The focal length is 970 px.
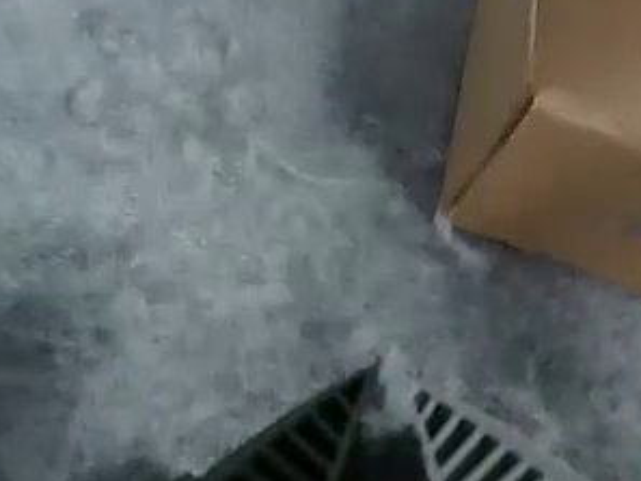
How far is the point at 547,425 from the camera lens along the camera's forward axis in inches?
7.96

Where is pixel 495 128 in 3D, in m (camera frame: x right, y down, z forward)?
(0.035, -0.023, 0.195)

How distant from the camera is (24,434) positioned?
0.582 feet

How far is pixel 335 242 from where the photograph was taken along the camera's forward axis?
0.211 m

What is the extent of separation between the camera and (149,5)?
0.752 ft

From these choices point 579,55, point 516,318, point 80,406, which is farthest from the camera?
point 579,55

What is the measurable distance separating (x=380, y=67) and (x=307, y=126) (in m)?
0.028

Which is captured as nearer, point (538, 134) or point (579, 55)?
point (538, 134)

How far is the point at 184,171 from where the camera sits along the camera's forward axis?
0.210 m

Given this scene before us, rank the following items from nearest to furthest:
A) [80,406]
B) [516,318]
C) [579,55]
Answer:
[80,406]
[516,318]
[579,55]

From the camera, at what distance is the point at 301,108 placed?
226mm

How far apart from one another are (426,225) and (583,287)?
0.040 metres

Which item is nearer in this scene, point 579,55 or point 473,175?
point 473,175

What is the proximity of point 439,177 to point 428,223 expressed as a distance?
13 mm

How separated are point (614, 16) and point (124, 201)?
14.8 cm

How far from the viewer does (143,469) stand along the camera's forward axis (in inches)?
7.05

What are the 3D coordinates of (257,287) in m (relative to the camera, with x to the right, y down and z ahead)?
(-0.013, 0.010, 0.202)

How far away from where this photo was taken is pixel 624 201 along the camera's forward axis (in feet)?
0.644

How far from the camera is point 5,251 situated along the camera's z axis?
0.631 ft

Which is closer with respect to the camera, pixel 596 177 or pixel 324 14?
pixel 596 177

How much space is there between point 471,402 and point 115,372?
0.071 meters

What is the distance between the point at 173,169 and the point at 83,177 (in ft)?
0.059

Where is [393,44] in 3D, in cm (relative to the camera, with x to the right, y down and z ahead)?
(1.8, -4.9, 24.4)
